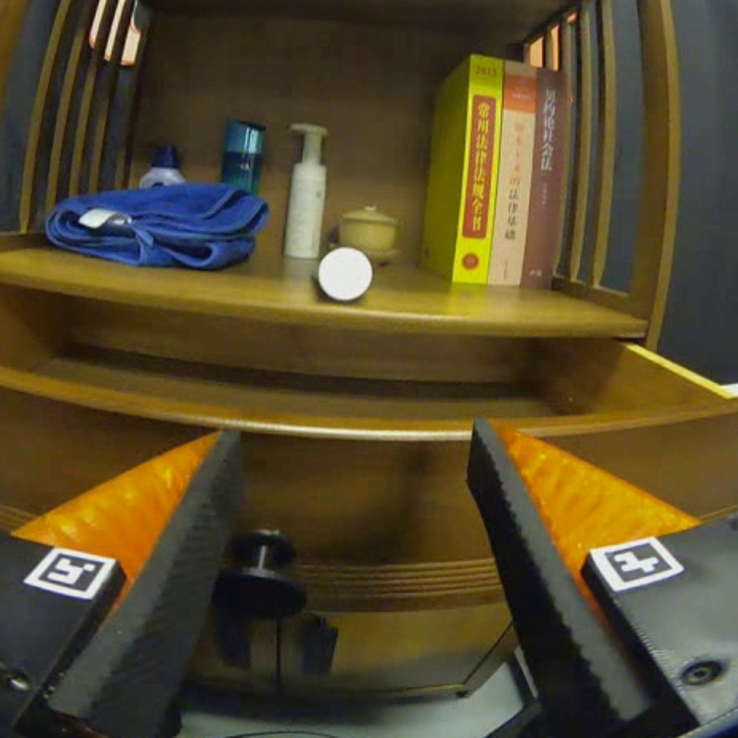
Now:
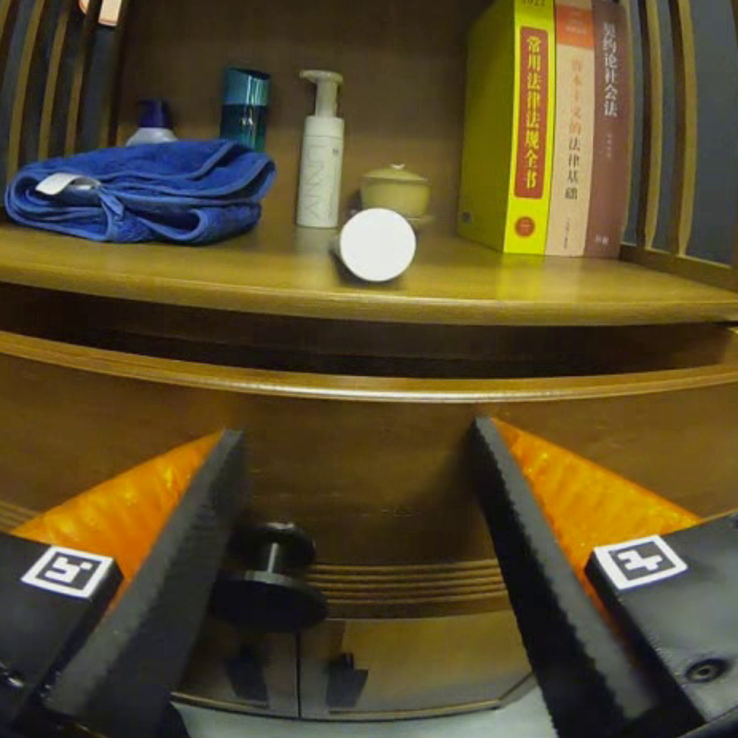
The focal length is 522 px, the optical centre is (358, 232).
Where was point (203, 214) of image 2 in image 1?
[214, 247]
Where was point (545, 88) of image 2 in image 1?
[492, 147]
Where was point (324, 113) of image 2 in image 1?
[309, 161]
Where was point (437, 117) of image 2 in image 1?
[406, 164]
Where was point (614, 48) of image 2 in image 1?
[553, 111]
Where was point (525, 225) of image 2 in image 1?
[470, 260]
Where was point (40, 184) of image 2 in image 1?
[82, 217]
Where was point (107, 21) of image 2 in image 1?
[126, 69]
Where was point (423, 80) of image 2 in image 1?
[395, 131]
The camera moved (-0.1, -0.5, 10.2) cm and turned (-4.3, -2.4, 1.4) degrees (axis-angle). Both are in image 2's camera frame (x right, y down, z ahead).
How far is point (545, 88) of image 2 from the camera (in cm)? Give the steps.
Match in image 1: (492, 147)
Lens distortion: too large to triangulate
Depth by eye ≈ 41.1 cm
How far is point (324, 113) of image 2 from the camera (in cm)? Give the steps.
Match in image 1: (309, 161)
Lens distortion: too large to triangulate
Depth by eye ≈ 56.9 cm
